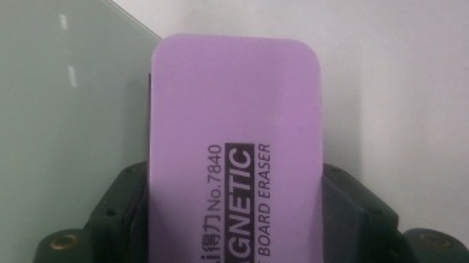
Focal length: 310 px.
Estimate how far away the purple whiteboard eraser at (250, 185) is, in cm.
8.6
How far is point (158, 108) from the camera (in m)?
0.084
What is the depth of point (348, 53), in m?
0.147
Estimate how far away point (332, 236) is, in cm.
7.8
